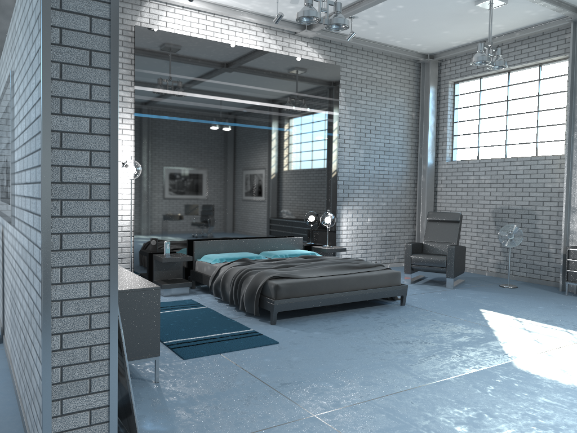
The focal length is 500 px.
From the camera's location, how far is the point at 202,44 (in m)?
7.02

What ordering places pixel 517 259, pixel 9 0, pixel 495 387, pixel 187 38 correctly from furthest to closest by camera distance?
pixel 517 259, pixel 187 38, pixel 9 0, pixel 495 387

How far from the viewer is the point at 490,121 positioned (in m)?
8.80

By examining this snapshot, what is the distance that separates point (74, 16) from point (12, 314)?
7.68ft

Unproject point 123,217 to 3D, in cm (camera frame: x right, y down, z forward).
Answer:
(-221, 2, 669)

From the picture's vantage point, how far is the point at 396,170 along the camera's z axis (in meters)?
9.38

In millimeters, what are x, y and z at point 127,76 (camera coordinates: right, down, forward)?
(-2134, -1857, 6628)

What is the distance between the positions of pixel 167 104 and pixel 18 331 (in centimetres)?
427

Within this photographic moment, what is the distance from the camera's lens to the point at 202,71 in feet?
23.1

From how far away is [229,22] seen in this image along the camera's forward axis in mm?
7383

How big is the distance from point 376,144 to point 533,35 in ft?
9.83

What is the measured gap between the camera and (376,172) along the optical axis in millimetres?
9100

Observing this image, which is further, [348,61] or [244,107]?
[348,61]

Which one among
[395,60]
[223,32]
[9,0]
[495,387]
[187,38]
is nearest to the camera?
[495,387]

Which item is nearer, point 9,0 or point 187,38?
point 9,0

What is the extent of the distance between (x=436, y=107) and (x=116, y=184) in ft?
27.5

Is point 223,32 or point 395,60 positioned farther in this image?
point 395,60

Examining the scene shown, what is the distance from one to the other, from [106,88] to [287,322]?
3543 mm

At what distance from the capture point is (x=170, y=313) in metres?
5.50

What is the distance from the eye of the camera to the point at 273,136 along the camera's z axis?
7.71 m

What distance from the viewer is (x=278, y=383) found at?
11.6 feet

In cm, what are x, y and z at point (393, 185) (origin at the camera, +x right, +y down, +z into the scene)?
(197, -57, 935)

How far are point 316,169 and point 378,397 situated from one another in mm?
5245
